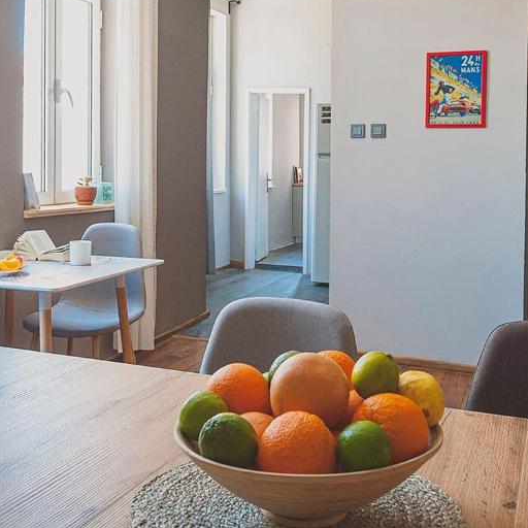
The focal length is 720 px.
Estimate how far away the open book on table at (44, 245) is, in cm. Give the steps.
Opposite edges: (13, 245), (68, 248)
Real span ≈ 24.5 cm
Span in pixels = √((68 - 13)² + (248 - 245)²) = 55 px
Depth = focal length × real span / span in pixels = 720 × 24.5 / 55 = 320.7 cm
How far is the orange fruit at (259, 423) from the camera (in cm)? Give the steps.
Opposite edges: (243, 413), (260, 436)
Real span ≈ 3.1 cm
Span in pixels = √((260 - 243)² + (436 - 413)²) = 29 px
Depth = focal length × real span / span in pixels = 720 × 3.1 / 29 = 77.0 cm
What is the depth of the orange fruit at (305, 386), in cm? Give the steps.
Opposite edges: (269, 391), (350, 391)
Real span ≈ 8.9 cm
Span in pixels = 350 - 269 = 81 px
Depth = focal length × real span / span in pixels = 720 × 8.9 / 81 = 79.1 cm
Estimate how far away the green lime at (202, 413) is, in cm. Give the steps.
Opposite edges: (179, 432), (217, 395)
Real span ≈ 5.8 cm
Span in pixels = √((217 - 179)² + (432 - 395)²) = 53 px
Depth = focal length × real span / span in pixels = 720 × 5.8 / 53 = 78.8 cm
